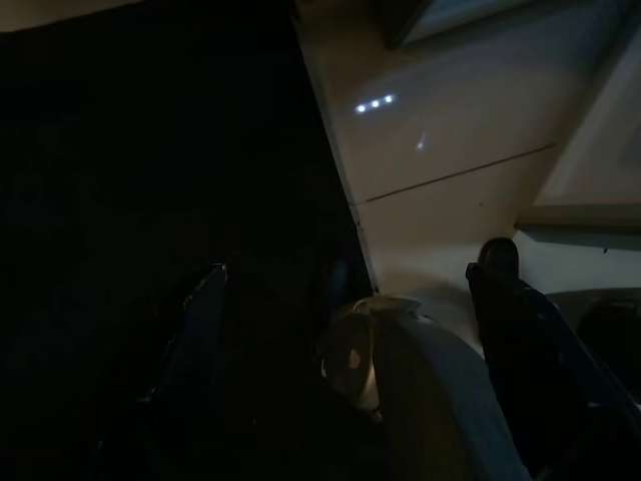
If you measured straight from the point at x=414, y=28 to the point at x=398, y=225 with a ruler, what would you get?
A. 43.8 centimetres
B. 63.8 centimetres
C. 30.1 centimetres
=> C
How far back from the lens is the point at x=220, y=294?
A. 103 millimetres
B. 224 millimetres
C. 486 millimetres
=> A
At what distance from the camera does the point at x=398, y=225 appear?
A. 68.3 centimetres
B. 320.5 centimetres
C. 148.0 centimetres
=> A
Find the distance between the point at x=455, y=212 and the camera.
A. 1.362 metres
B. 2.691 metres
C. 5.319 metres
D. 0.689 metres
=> D
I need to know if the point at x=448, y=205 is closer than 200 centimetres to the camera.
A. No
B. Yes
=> B
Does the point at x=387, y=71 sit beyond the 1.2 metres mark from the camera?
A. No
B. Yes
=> A
